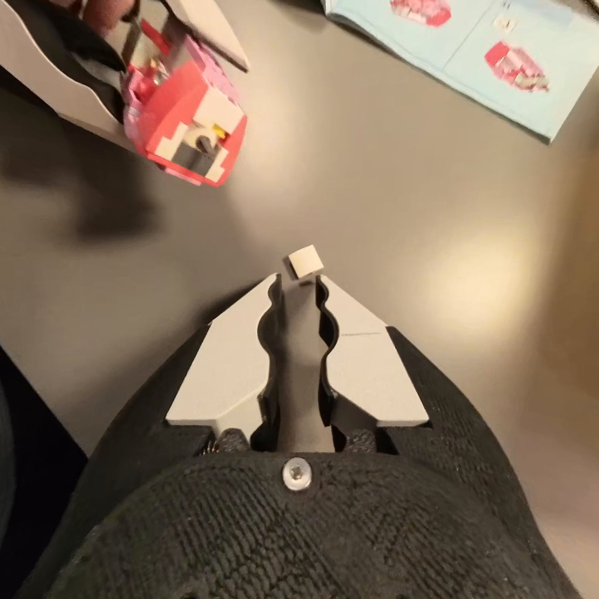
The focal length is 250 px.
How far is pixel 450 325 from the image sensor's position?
15.6 centimetres

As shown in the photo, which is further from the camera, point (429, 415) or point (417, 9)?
point (417, 9)

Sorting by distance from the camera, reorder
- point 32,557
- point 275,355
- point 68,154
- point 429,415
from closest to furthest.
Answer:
1. point 429,415
2. point 275,355
3. point 68,154
4. point 32,557

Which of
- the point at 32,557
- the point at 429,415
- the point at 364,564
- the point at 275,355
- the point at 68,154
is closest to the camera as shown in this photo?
the point at 364,564

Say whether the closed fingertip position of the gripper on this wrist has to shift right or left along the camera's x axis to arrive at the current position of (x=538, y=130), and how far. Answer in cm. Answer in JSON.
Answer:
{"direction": "right", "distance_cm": 17.4}

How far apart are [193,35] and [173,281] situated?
4.59 inches

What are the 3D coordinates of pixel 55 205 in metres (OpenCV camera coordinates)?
(-0.160, -0.062, 0.165)

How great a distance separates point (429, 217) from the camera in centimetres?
16.9

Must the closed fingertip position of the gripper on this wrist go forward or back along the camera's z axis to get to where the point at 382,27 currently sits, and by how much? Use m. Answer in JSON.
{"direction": "forward", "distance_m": 0.041}

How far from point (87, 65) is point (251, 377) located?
0.18 meters

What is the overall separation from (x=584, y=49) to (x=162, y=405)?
1.211 feet

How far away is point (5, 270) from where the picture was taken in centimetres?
15.6

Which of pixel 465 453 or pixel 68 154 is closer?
pixel 465 453

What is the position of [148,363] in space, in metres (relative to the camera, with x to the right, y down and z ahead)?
(-0.089, 0.038, 0.148)

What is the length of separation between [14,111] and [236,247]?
18.8 centimetres

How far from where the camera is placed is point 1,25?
0.338ft

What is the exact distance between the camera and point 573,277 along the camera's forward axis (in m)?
0.16

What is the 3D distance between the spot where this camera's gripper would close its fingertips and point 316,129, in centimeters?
11.2

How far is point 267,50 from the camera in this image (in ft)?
0.63

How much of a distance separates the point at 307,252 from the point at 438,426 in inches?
4.64

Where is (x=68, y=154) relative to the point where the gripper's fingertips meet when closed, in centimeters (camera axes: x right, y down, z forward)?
(-15.8, -8.5, 1.9)

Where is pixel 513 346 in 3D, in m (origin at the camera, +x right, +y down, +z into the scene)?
(0.132, 0.029, 0.154)

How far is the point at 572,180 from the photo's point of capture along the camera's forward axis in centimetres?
17.6

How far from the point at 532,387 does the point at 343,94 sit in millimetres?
234

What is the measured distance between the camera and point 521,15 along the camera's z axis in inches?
7.99

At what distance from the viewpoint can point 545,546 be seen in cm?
4.4
